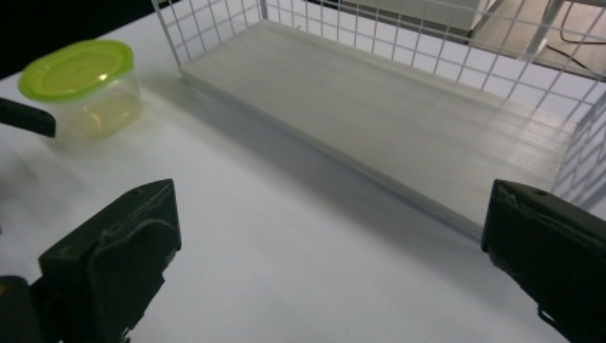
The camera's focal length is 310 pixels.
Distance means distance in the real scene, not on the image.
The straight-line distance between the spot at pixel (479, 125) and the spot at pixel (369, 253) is 16cm.
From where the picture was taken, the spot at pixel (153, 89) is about 37cm away.
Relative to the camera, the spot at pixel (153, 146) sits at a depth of 31cm.
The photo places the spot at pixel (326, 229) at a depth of 24cm.
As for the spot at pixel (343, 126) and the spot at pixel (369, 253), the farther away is the spot at pixel (343, 126).
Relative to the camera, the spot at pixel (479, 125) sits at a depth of 28cm.
